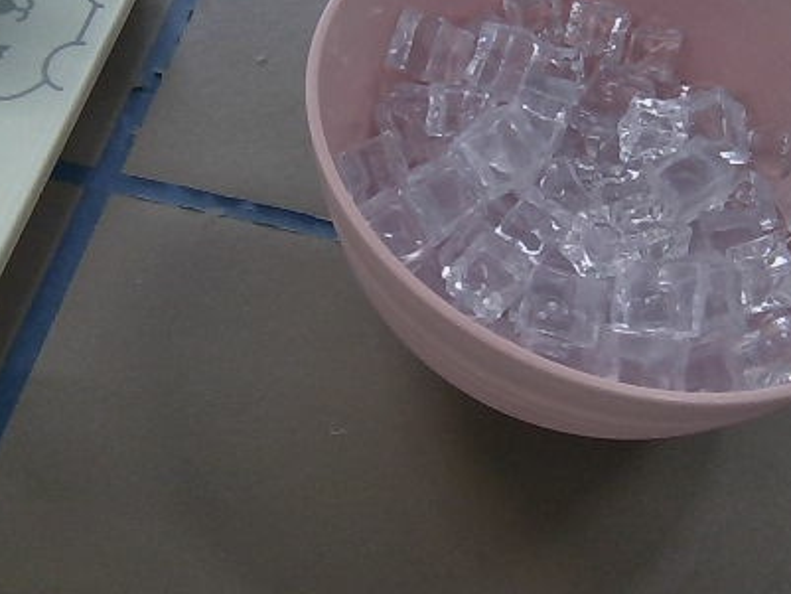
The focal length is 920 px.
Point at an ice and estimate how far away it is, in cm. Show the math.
Location: (431, 50)
Endpoints: (394, 37), (468, 61)
Size in the image = √((468 − 394)² + (61 − 37)²) = 78 px
Real size ≈ 2.8 cm
Distance from the camera = focal length × real size / size in the image = 920 × 2.8 / 78 = 33.0 cm
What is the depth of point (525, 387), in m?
0.243
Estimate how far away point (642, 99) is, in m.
0.330
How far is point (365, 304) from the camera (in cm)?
33.8
